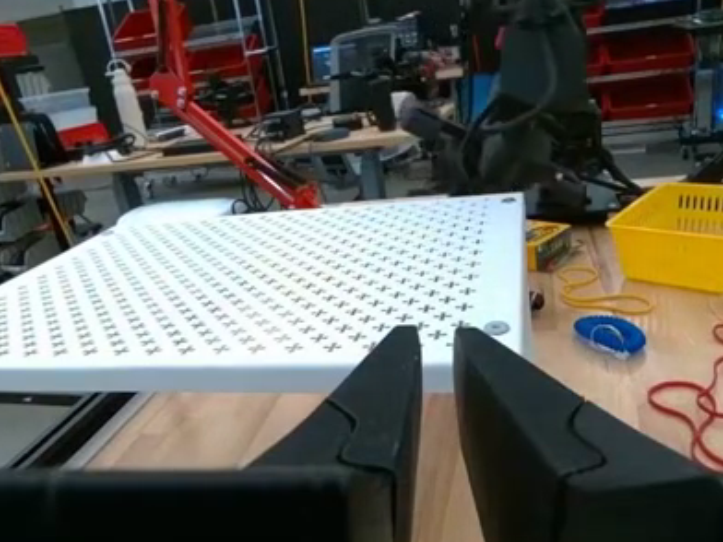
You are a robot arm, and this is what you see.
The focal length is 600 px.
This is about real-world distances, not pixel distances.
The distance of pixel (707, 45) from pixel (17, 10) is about 452 cm.
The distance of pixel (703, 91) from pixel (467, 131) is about 357 cm.
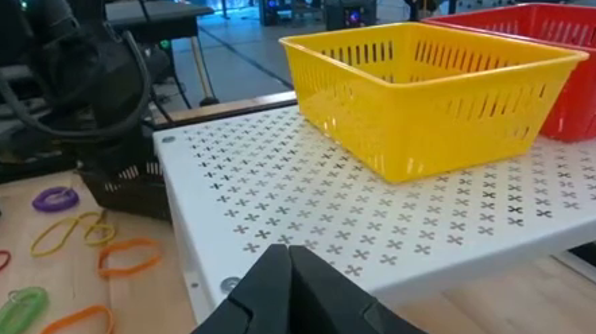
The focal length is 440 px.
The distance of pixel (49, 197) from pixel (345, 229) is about 46 cm.
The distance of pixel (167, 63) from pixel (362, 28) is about 21 cm.
